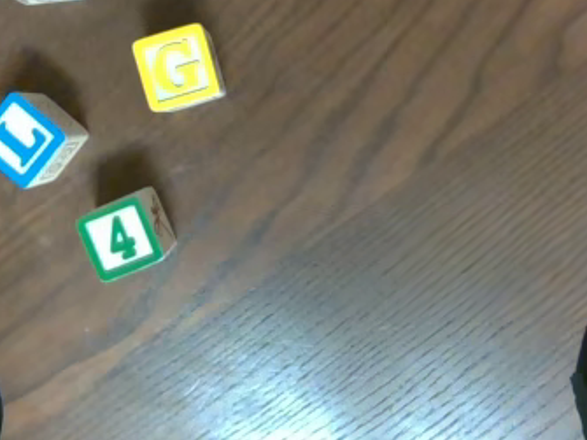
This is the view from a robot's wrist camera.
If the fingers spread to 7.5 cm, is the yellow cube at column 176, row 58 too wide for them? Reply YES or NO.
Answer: NO
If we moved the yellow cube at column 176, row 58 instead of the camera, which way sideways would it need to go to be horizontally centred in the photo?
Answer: right
